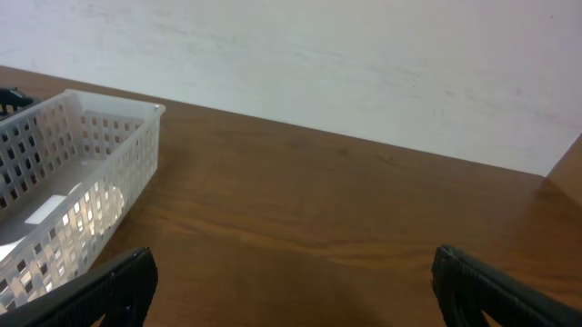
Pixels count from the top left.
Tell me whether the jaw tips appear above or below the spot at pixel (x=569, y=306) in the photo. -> above
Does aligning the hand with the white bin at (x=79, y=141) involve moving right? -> no
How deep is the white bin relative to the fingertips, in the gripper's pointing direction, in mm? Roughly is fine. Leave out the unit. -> 279
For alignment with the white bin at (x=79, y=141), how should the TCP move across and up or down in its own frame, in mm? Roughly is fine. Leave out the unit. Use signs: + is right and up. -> (-270, -60)
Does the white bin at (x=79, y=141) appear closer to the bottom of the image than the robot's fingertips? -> no
